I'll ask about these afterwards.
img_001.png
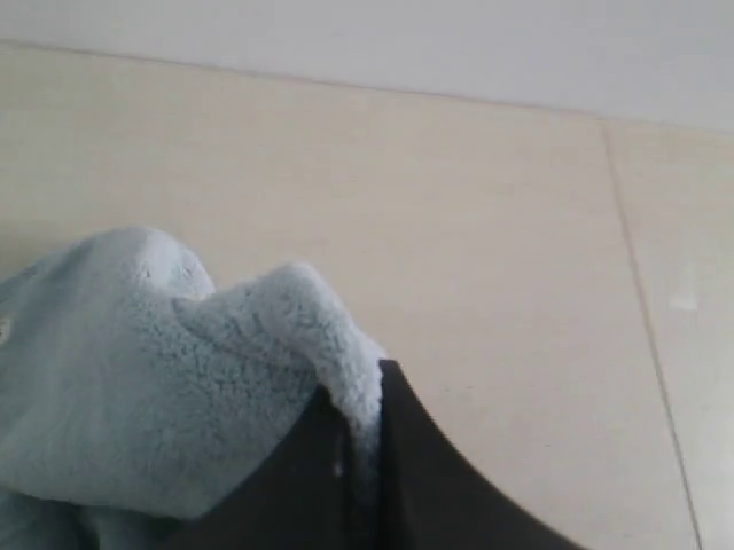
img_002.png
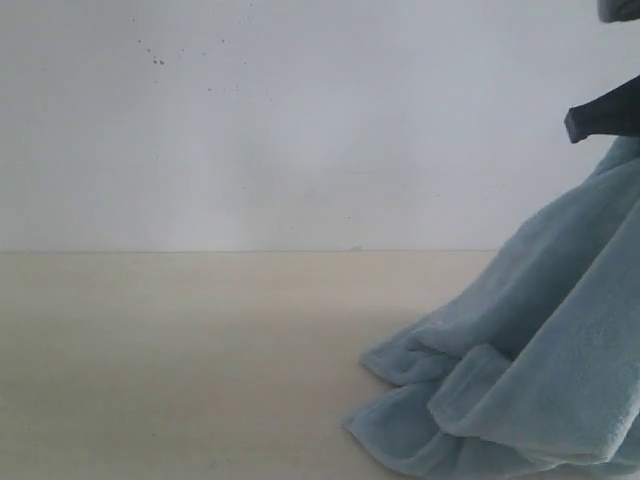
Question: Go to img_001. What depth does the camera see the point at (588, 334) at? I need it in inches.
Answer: 20.1

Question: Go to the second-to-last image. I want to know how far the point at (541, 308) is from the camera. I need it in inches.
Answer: 20.0

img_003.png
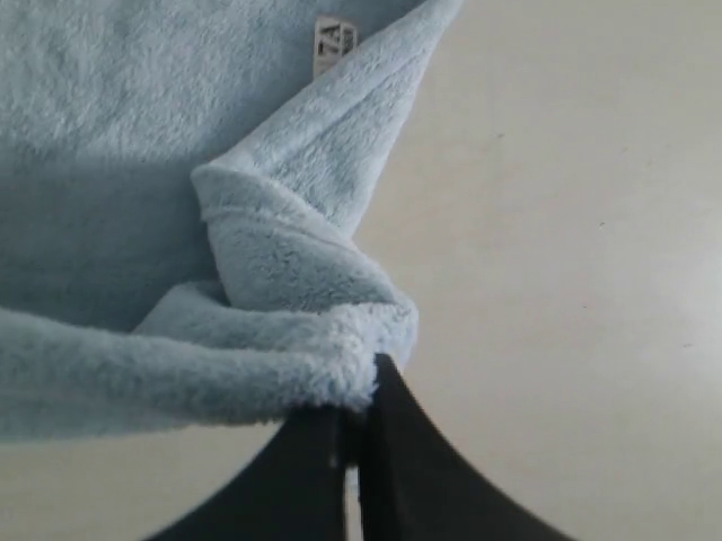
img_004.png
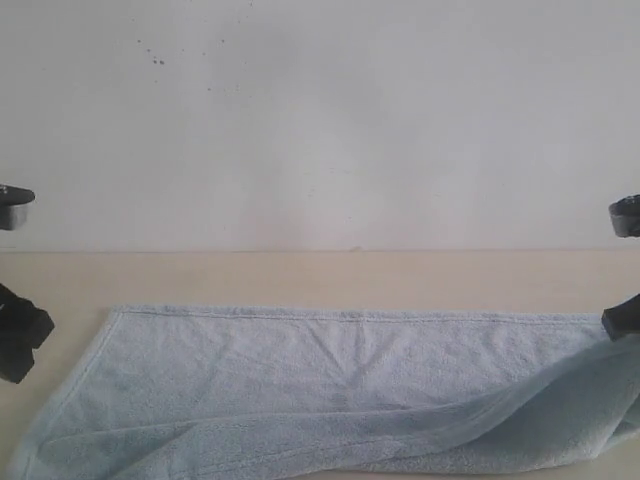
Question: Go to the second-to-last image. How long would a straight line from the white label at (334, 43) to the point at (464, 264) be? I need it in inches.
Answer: 5.0

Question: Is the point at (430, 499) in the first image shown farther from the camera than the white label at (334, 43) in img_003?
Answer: No.

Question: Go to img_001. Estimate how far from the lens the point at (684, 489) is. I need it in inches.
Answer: 18.8

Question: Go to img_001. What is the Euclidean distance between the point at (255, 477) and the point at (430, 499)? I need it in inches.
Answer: 0.9

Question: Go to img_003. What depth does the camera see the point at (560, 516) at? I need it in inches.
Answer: 11.7

